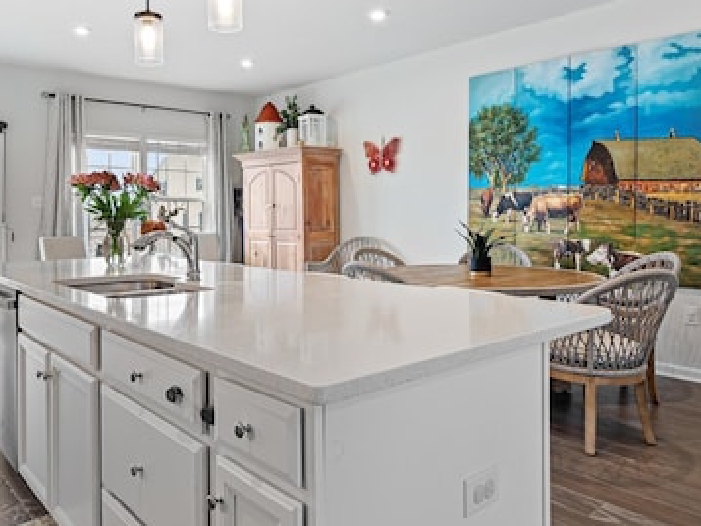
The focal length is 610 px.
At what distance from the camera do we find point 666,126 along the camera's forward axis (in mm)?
4054

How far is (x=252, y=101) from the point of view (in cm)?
737

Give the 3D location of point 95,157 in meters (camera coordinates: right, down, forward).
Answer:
(-2.70, -1.11, 6.10)

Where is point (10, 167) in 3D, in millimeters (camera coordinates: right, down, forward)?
(-3288, -921, 5527)

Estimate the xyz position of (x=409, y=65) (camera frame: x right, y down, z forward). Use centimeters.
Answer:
(54, -186, 562)

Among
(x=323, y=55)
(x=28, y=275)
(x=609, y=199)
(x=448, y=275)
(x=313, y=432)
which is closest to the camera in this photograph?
(x=313, y=432)

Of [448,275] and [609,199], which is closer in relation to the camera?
[448,275]

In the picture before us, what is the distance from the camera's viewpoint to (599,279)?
3591 millimetres

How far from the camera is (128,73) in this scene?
5.99 meters

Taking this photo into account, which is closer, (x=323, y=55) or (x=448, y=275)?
(x=448, y=275)

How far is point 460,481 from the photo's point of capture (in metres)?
1.27

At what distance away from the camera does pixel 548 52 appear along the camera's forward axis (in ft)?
15.1

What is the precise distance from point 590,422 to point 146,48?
261 centimetres

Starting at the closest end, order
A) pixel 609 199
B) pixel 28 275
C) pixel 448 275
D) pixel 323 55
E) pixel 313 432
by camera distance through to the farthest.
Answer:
1. pixel 313 432
2. pixel 28 275
3. pixel 448 275
4. pixel 609 199
5. pixel 323 55

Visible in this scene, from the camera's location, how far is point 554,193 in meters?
4.66

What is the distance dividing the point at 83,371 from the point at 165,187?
17.4ft

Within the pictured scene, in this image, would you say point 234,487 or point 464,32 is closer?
point 234,487

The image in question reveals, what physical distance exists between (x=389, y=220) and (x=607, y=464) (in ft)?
11.3

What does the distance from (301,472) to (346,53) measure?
16.4 feet

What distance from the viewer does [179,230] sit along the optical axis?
8.18ft

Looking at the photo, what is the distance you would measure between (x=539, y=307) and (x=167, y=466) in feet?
3.40

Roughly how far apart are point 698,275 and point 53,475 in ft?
12.6

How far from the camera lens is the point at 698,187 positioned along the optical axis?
3.99 m
